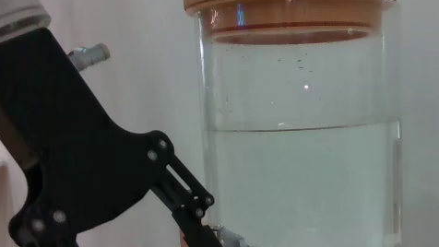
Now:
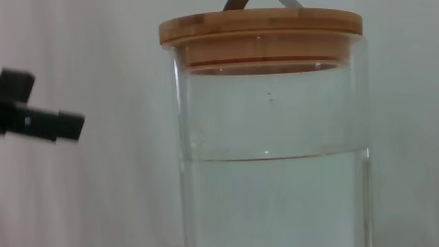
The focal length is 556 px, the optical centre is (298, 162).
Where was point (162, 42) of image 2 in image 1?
[187, 7]
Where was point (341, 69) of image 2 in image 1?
[373, 37]
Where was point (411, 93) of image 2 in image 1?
out of view
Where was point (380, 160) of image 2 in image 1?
[407, 136]
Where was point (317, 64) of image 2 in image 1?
[349, 31]
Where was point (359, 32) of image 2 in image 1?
out of view
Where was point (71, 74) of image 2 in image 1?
[90, 48]
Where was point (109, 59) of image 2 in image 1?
[128, 33]
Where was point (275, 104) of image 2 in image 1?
[304, 72]
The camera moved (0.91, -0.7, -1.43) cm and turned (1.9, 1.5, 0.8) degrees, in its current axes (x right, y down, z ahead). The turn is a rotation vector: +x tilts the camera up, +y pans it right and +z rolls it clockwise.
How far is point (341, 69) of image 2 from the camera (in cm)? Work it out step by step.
Match in image 1: (373, 37)
Lens distortion: small
With the camera's turn undone = (373, 37) rotated by (-1.9, -1.5, -0.8) degrees = (356, 56)
Disparity in x = 356 − 341 = 15 px
Pixels from centre = 356 − 298 = 58 px
Depth = (focal length × move right − pixels from centre × move ahead) ÷ disparity = (556 × 0.91 − 58 × (-1.43)) ÷ 15 = (505.96 − (-82.94)) ÷ 15 = 588.9 ÷ 15 = 39.3 cm
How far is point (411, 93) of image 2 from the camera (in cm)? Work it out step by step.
Match in image 1: out of view, so can't triangulate
Depth by eye ≈ 53.5 cm
